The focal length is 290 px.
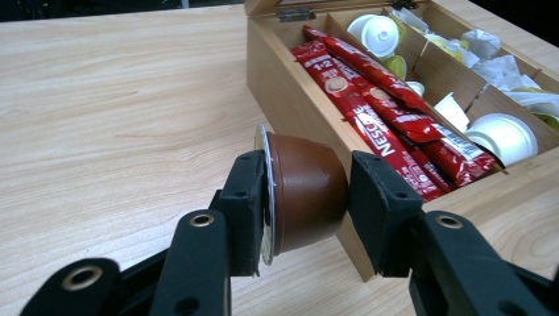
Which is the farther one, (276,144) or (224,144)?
(224,144)

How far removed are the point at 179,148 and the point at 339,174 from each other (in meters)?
0.186

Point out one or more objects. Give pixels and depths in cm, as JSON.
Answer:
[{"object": "brown coffee capsule", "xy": [303, 191], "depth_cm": 9.0}]

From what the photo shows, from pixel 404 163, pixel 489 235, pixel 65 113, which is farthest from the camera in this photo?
pixel 65 113

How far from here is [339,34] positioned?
0.882 feet

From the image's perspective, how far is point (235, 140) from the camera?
26.1cm

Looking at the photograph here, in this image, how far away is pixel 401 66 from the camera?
10.49 inches

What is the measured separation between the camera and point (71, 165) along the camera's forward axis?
0.742ft

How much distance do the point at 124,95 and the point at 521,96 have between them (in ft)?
1.155

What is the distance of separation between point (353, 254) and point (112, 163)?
199 millimetres

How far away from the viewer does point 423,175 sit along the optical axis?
16.2 centimetres

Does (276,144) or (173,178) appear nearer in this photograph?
(276,144)

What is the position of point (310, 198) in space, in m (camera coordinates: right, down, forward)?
(0.010, 0.013, 0.091)

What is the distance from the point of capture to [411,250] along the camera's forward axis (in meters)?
0.071

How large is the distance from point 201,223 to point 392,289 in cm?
17.0

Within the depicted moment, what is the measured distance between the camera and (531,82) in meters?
0.244

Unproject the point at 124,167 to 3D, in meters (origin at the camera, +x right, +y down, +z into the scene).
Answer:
(-0.125, 0.008, 0.230)

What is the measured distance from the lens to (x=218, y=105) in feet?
0.948
